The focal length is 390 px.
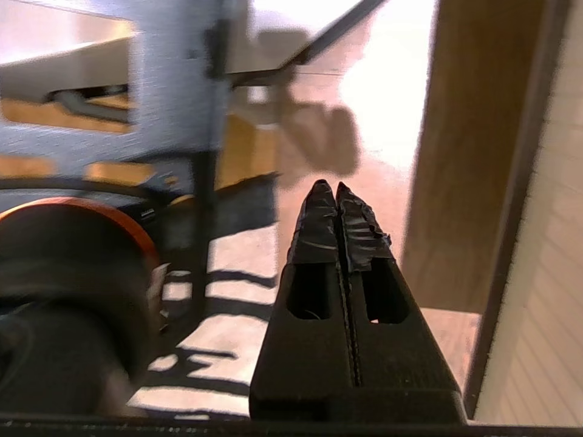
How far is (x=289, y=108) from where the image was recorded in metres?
0.609

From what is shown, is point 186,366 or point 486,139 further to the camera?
point 186,366

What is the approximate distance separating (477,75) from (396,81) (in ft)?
0.367

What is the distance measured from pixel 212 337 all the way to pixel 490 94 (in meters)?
0.632

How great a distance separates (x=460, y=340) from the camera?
675 millimetres

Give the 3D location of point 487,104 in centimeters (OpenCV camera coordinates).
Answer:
(28.1, -16.4, 55.4)

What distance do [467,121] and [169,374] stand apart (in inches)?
28.63

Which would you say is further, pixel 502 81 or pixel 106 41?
pixel 502 81

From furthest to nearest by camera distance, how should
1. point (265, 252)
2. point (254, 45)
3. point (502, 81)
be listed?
point (265, 252)
point (502, 81)
point (254, 45)

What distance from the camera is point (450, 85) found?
0.557 metres

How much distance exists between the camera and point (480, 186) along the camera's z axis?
592mm

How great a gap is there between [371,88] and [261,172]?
216mm

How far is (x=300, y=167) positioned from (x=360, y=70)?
0.564 ft

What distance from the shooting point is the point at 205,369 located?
783 millimetres

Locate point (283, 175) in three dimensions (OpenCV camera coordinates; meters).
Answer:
(-0.014, -0.070, 0.643)

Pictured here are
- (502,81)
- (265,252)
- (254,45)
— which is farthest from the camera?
(265,252)

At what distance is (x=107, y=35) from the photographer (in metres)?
0.372

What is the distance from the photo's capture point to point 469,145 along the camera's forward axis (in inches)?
22.69

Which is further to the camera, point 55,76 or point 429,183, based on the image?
point 429,183

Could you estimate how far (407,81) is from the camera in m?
0.567

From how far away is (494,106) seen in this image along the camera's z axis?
55.3cm

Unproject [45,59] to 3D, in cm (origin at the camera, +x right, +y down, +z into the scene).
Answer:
(-24.5, -15.8, 38.8)
